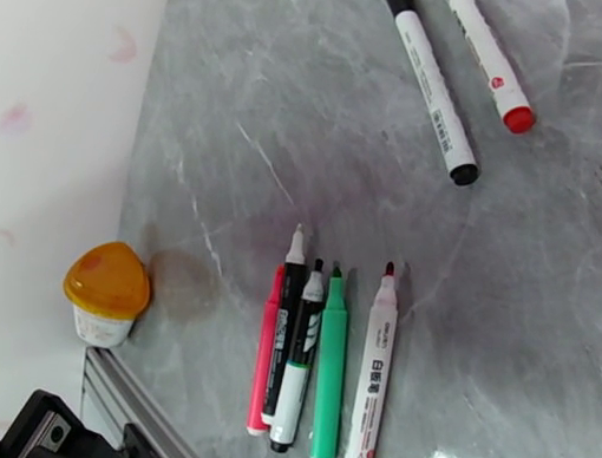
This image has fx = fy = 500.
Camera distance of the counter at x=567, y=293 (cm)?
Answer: 19.8 centimeters
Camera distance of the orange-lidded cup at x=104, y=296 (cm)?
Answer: 49.3 centimeters
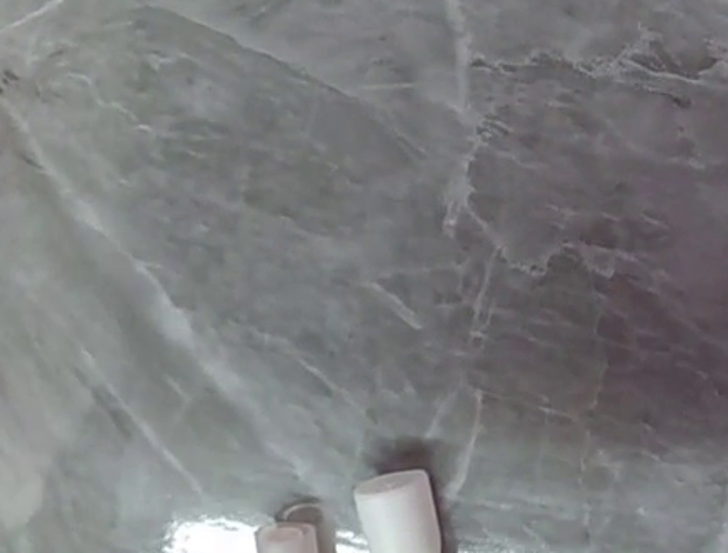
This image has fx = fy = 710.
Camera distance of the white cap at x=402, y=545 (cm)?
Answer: 14.4 centimeters
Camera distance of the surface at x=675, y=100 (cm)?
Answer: 13.4 centimeters
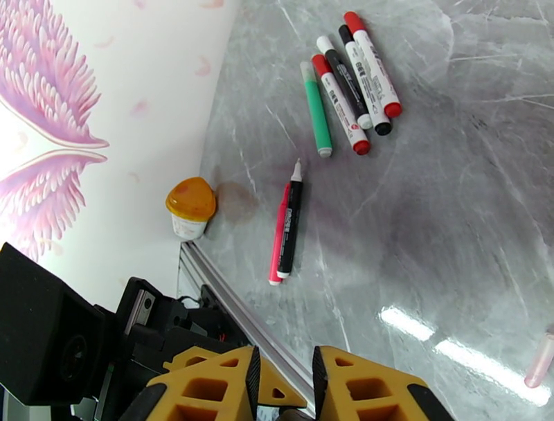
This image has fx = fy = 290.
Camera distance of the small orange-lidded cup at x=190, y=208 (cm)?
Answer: 51.5 centimeters
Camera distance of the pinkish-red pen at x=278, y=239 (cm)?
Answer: 34.5 centimeters
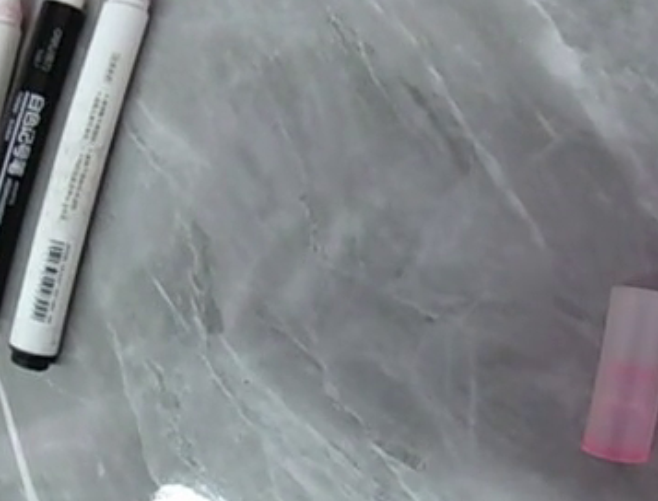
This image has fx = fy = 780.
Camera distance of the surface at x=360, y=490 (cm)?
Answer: 18.5 centimeters
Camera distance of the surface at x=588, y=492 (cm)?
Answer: 16.2 centimeters
